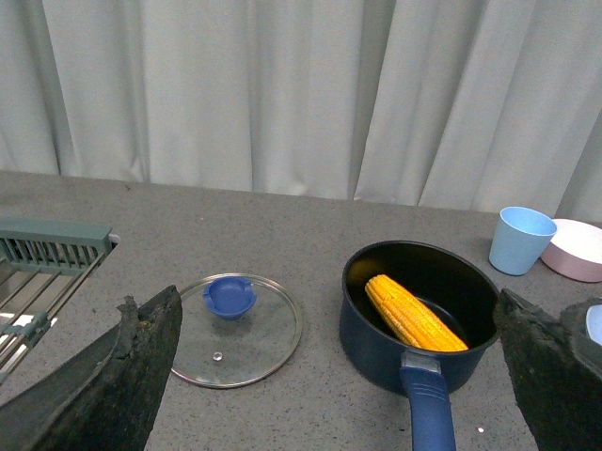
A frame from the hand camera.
Looking at pixel (119,114) and pixel (563,79), the one further back is pixel (119,114).
From where the picture was taken, pixel (344,114) is about 0.628 m away.
Looking at pixel (412,184) and pixel (551,77), the camera sits closer to pixel (551,77).
The range from the camera to pixel (344,128) is 0.642 m.
The camera's distance to pixel (575,308) comes out to 0.513 m.
